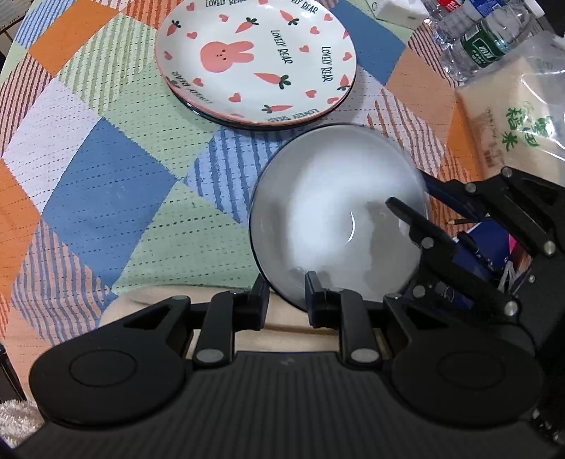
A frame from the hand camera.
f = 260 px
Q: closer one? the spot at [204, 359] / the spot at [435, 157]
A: the spot at [204, 359]
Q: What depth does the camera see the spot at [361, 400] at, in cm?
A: 4.5 centimetres
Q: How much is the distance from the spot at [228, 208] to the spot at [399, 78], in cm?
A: 28.9 centimetres
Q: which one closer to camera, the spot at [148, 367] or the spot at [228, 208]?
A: the spot at [148, 367]
